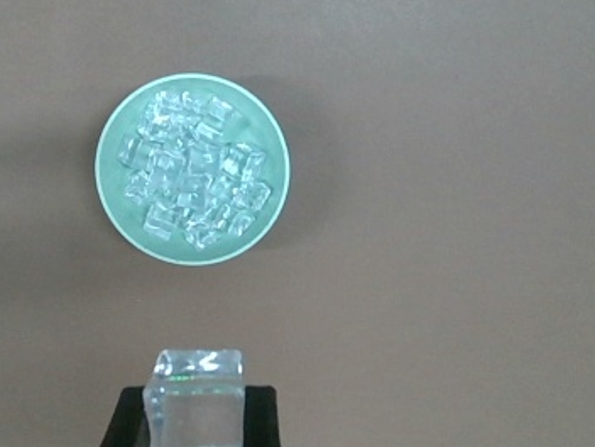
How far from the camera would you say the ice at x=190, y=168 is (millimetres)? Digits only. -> 474
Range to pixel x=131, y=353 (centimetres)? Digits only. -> 53.3
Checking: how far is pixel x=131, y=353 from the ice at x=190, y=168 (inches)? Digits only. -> 6.6
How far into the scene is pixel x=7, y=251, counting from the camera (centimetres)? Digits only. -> 50.3
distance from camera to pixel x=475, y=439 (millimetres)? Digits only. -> 577
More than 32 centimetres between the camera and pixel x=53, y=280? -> Yes
